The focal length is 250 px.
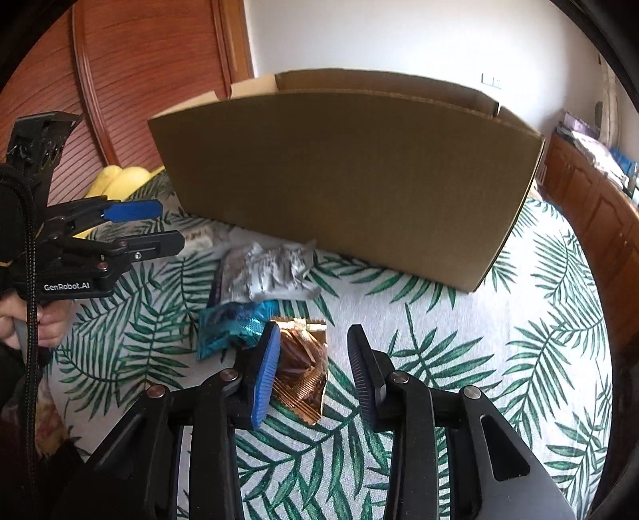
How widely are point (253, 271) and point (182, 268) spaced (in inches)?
3.28

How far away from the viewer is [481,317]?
0.468 ft

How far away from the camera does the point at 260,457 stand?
0.326ft

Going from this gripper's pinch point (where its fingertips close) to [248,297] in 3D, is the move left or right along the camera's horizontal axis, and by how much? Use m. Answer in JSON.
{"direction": "left", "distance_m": 0.045}

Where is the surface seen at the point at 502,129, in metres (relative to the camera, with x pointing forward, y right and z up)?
(0.073, 0.085, 0.061)

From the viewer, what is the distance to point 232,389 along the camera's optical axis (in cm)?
7.2

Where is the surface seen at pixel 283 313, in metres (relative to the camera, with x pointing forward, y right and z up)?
(0.162, -0.020, -0.032)

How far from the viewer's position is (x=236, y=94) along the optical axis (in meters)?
0.253

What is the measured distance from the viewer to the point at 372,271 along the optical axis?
0.588 feet

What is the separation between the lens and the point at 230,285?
0.169 metres

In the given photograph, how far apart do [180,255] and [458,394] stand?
0.768 ft

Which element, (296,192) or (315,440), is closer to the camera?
(315,440)

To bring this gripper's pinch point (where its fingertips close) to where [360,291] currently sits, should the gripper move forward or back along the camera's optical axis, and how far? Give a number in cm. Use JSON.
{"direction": "forward", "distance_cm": 4.0}

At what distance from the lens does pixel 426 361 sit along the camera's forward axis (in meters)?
0.129

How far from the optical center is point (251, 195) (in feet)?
0.602

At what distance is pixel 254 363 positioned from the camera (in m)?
0.085

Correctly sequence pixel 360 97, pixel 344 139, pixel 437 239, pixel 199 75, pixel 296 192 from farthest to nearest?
pixel 199 75 > pixel 296 192 > pixel 437 239 > pixel 344 139 > pixel 360 97

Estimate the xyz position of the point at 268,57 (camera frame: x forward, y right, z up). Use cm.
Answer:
(149.6, -37.2, 174.6)

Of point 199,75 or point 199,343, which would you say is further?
point 199,75

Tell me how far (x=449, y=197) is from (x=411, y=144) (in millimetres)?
36

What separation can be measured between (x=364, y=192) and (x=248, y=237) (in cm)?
11.9

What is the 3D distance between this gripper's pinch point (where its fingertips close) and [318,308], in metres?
0.034

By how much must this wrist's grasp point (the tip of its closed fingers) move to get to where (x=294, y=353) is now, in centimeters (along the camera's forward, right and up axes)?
(-1.0, -1.1, -0.8)

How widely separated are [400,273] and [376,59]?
1917 millimetres

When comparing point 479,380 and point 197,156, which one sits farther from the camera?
point 197,156

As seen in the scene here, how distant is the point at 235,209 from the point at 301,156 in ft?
0.309

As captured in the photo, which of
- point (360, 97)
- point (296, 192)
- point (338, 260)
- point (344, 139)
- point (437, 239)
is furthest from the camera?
point (338, 260)
